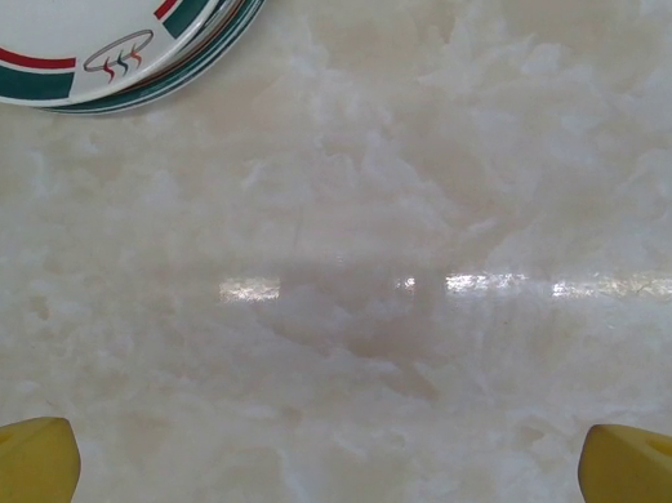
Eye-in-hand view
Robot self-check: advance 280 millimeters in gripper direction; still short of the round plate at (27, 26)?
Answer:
no
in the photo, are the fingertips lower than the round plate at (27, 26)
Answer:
yes
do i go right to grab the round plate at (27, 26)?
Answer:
no
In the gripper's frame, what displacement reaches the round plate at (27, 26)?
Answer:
left by 141 millimeters, up by 68 millimeters and forward by 188 millimeters
